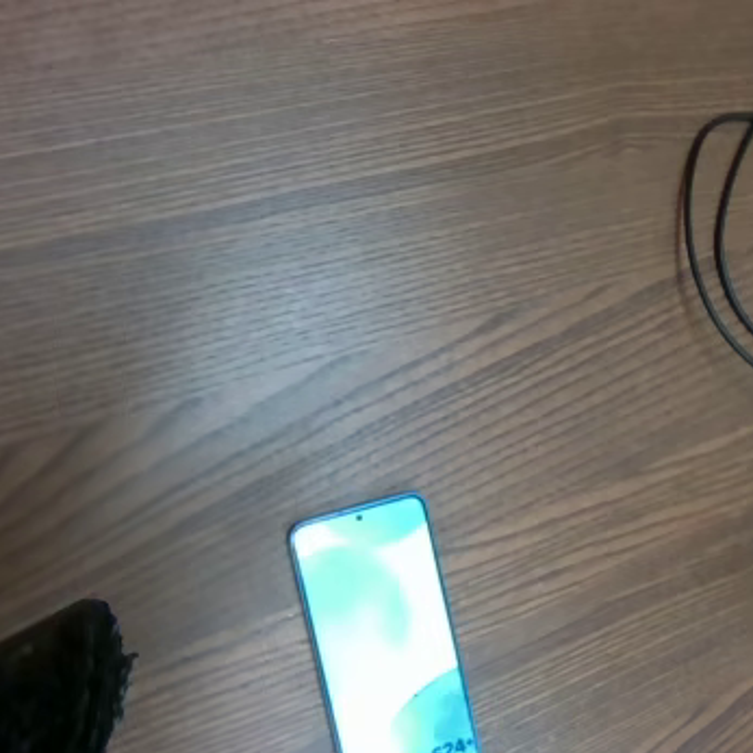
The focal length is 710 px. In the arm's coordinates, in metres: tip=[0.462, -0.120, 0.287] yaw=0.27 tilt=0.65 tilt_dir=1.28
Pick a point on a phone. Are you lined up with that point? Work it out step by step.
Phone: pixel (369, 578)
Going straight down, the gripper lands at: (257, 496)
Error right in the picture ≈ 0.059 m
Error up in the picture ≈ -0.043 m
Picture right, in the arm's axes = (cos(yaw), sin(yaw)) = (cos(0.27), sin(0.27)) = (0.964, 0.267)
Picture up, in the arm's axes = (-sin(yaw), cos(yaw)) = (-0.267, 0.964)
Move = error right × picture right + error up × picture up = 0.059 × (0.964, 0.267) + (-0.043) × (-0.267, 0.964) = (0.068, -0.026) m
New position = tip + move = (0.462, -0.120) + (0.068, -0.026) = (0.530, -0.146) m
Length of the move = √(0.068² + (-0.026)²) = 0.073 m
Lined up (within 0.02 m)? 0.073 ≥ 0.02, so no
